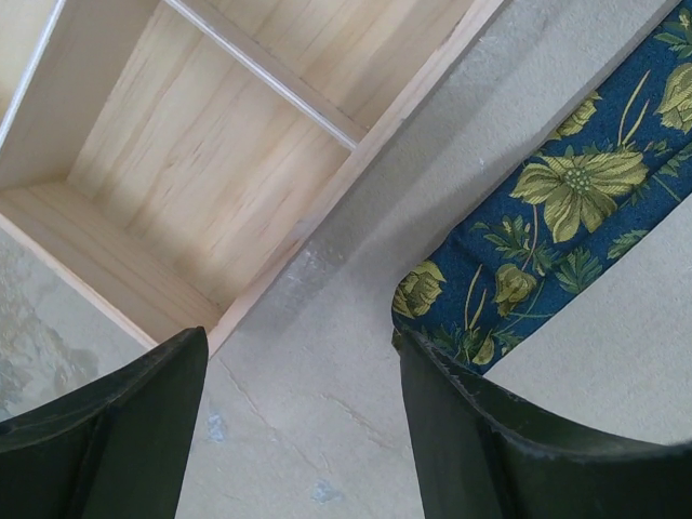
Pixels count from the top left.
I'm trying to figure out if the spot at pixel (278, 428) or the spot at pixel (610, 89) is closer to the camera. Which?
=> The spot at pixel (610, 89).
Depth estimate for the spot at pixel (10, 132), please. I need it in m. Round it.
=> Roughly 0.17 metres.
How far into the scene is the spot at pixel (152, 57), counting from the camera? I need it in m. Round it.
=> Roughly 0.20 metres.
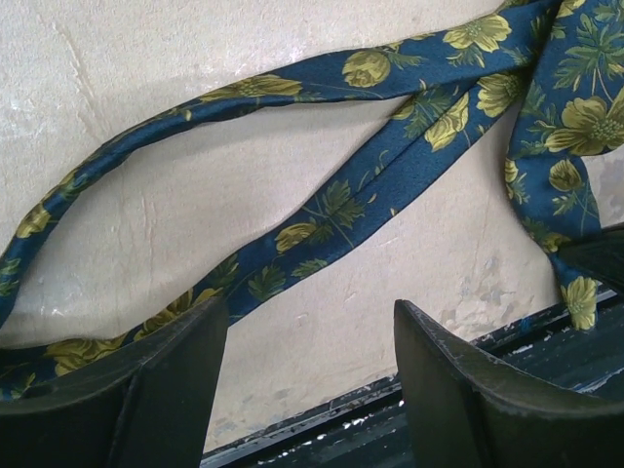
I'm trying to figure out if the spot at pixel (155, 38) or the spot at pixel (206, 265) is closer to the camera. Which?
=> The spot at pixel (155, 38).
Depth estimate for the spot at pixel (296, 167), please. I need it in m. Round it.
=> Roughly 0.21 metres.
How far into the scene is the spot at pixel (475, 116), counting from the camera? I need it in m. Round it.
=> Roughly 0.23 metres.
